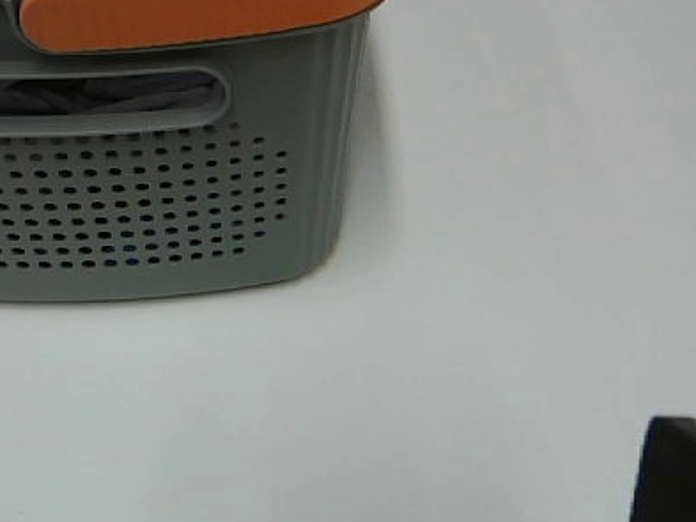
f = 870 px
Checking alignment with the grey basket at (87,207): does the arm go left or right?
left

